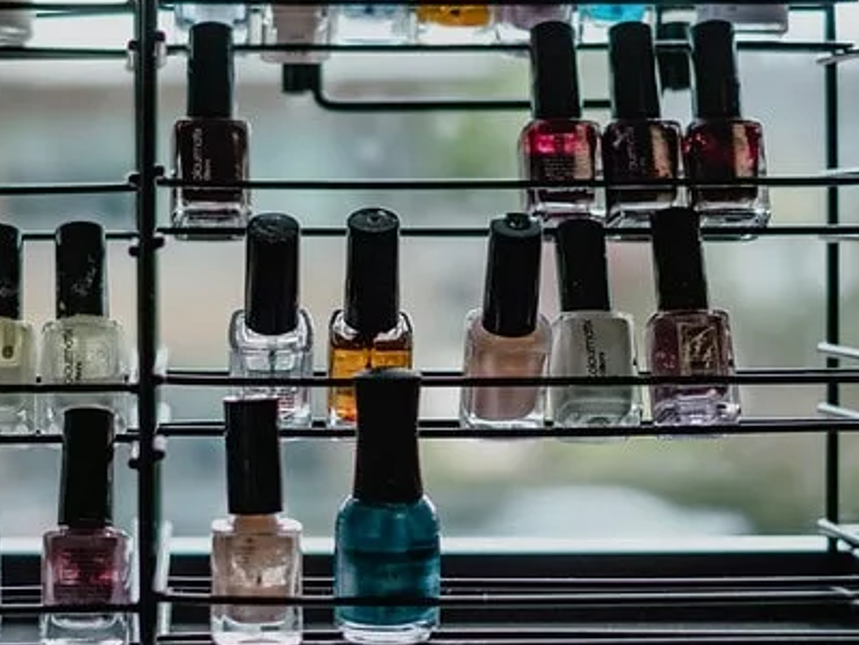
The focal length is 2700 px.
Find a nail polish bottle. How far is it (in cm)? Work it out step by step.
Position in the image: (387, 521)
Opposite edges: (387, 643), (389, 370)
Apparent size = √((389 - 387)² + (643 - 370)²) = 273 px
Real size ≈ 9.0 cm
Distance from the camera = focal length · real size / apparent size = 2700 · 9.0 / 273 = 89.0 cm
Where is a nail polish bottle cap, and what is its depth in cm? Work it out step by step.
Position in the image: (387, 439)
Opposite edges: (387, 370), (387, 504)
Apparent size = 504 - 370 = 134 px
Real size ≈ 4.4 cm
Distance from the camera = focal length · real size / apparent size = 2700 · 4.4 / 134 = 88.7 cm
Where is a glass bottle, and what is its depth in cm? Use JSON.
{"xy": [256, 538], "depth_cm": 89.9}
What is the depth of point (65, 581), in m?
0.89
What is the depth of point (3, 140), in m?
1.08
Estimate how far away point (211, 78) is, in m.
0.92
